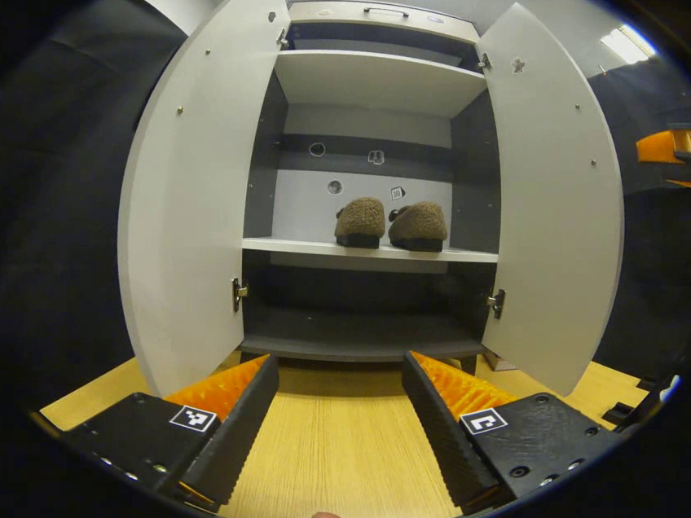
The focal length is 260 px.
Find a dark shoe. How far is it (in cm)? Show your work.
Location: (358, 218)
Edges: (336, 222), (385, 222)
Apparent size = 385 - 336 = 49 px
Actual size: about 7.6 cm
Depth = focal length * actual size / apparent size = 260 * 7.6 / 49 = 40.3 cm
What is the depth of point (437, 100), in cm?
57.4
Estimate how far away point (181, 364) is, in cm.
21.2
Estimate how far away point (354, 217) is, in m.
0.399
